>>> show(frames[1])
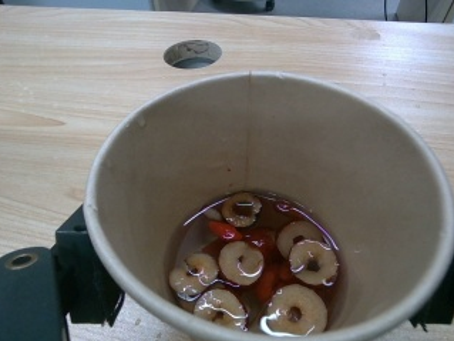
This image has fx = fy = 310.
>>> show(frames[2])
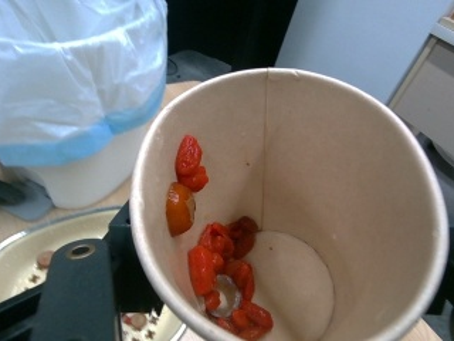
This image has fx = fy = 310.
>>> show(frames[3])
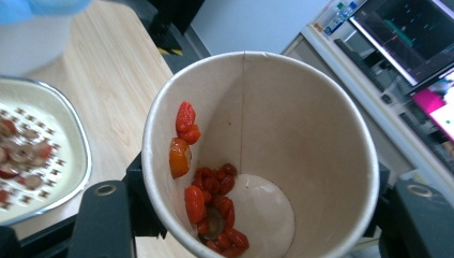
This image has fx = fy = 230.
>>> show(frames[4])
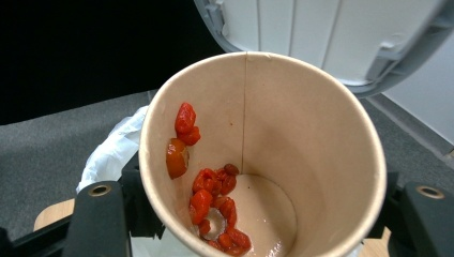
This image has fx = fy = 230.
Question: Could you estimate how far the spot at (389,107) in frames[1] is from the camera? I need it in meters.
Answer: 0.209 metres

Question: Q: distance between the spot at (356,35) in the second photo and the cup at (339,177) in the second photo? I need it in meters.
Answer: 1.569 metres

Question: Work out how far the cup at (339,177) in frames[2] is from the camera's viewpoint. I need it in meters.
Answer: 0.114 metres

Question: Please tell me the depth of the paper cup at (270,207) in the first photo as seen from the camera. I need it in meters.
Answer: 0.131 metres

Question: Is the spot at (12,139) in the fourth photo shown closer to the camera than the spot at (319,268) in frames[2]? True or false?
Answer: false

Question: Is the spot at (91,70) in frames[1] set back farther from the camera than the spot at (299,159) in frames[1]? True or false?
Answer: true

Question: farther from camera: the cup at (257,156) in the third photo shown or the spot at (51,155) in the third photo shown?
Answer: the spot at (51,155) in the third photo shown

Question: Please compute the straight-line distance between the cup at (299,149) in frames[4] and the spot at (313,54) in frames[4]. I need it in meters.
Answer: 0.114 metres

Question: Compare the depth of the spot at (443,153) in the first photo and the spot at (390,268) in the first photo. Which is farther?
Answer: the spot at (443,153) in the first photo

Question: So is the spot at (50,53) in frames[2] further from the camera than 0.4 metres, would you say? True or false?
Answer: false

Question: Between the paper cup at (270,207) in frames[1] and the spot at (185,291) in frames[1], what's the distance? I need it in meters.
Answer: 0.052 metres

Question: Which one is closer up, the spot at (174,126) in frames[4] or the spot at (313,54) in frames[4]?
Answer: the spot at (174,126) in frames[4]

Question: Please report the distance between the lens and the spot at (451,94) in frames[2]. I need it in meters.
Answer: 1.187 metres

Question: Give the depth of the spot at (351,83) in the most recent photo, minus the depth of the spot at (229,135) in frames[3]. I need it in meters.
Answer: 0.060 metres

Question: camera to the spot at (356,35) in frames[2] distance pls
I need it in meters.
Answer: 1.427 metres

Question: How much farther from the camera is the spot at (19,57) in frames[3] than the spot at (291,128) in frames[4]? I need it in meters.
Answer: 0.203 metres

